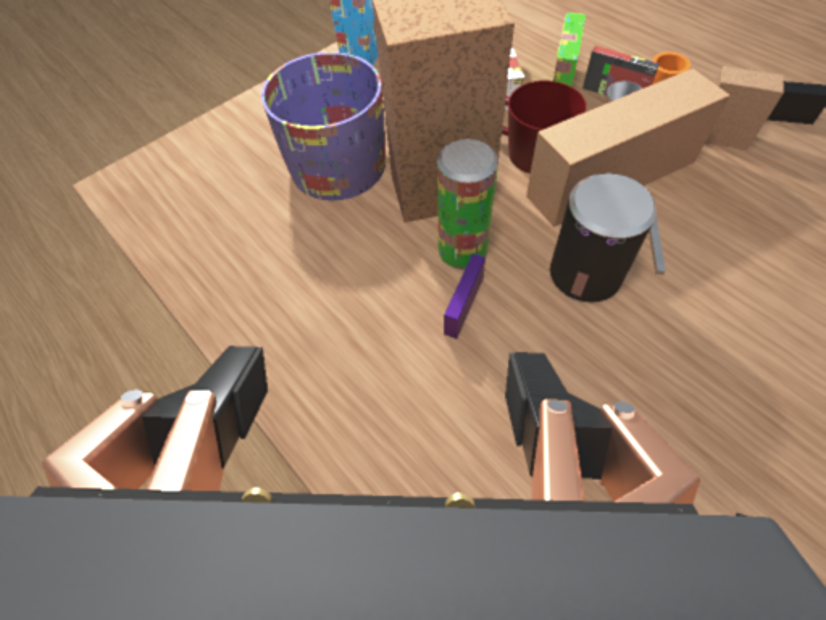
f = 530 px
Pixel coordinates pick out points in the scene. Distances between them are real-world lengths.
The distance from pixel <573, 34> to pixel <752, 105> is 220 mm.
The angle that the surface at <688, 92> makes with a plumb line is 90 deg.
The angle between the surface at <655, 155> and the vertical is 0 deg.
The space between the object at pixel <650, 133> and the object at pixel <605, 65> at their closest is 57 mm.
